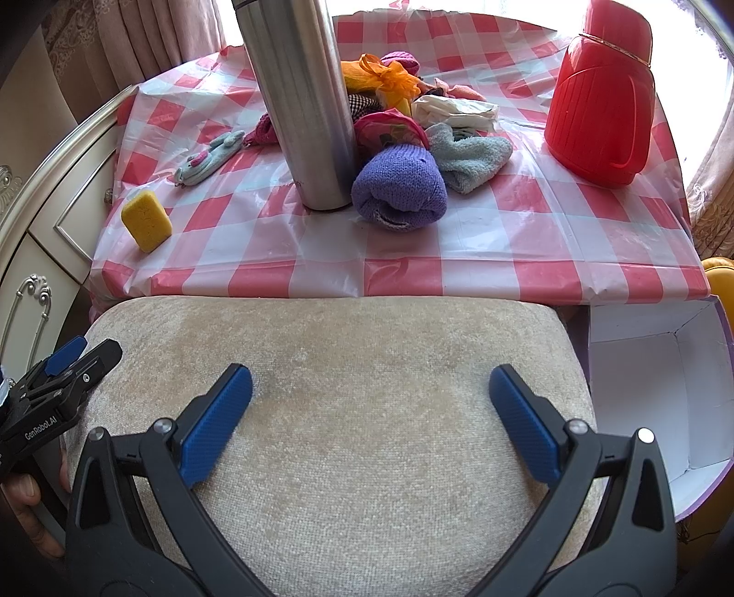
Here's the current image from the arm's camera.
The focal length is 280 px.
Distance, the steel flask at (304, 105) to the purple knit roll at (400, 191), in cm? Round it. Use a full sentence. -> The direct distance between the steel flask at (304, 105) and the purple knit roll at (400, 191) works out to 9 cm.
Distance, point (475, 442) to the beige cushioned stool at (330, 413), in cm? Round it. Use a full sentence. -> The direct distance between point (475, 442) and the beige cushioned stool at (330, 413) works out to 6 cm.
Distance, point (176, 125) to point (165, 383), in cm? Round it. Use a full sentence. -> The direct distance between point (176, 125) and point (165, 383) works out to 46 cm.
